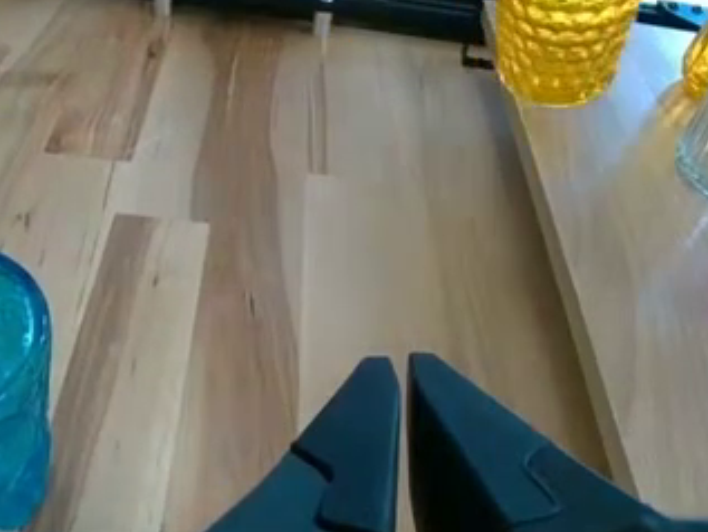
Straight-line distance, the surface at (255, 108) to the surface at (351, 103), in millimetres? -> About 60 mm
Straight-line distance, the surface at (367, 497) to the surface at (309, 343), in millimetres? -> About 239 mm
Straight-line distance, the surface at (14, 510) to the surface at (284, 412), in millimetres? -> About 99 mm
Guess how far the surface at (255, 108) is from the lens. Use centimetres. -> About 41.8 cm
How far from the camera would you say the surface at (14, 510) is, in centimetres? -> About 21.5 cm
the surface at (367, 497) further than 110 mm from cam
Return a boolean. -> False
